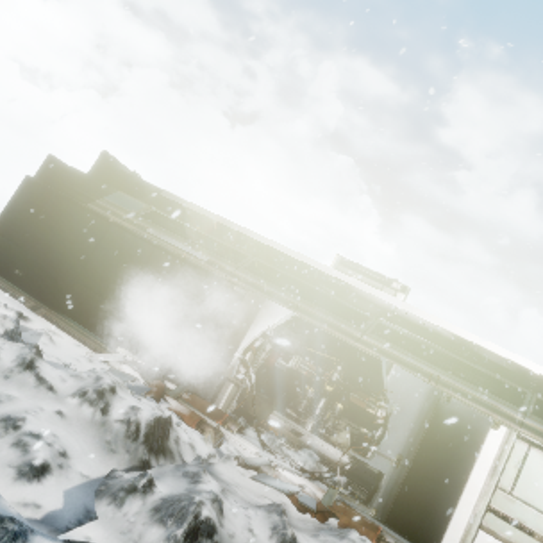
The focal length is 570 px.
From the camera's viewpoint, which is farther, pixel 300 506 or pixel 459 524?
pixel 459 524

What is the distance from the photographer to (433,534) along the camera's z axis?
11231 millimetres

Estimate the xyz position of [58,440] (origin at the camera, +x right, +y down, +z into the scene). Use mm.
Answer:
(-2987, 2322, 8426)

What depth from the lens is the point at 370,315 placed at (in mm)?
13646

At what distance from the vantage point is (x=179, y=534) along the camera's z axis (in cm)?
754

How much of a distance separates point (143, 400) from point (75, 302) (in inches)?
212

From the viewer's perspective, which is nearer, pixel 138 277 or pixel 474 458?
pixel 474 458

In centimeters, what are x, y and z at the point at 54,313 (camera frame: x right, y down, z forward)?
(-530, 96, 1434)

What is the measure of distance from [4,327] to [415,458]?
8.24 m

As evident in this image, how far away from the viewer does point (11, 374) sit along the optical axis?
9.33 meters

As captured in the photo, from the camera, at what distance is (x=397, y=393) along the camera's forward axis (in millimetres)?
11406

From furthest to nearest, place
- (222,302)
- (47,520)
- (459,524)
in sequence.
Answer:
(222,302)
(459,524)
(47,520)

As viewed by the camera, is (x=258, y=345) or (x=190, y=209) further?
(x=190, y=209)

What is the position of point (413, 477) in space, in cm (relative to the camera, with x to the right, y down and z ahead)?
(278, 395, 1157)

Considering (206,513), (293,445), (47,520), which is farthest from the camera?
(293,445)

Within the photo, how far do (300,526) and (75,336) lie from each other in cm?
709

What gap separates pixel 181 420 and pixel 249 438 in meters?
1.75

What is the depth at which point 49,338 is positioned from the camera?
12477 millimetres

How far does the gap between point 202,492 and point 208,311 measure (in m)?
6.20

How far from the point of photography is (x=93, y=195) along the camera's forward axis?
54.4 ft

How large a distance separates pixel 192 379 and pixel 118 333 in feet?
7.39

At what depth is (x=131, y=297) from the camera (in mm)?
14500

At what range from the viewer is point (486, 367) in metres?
13.6
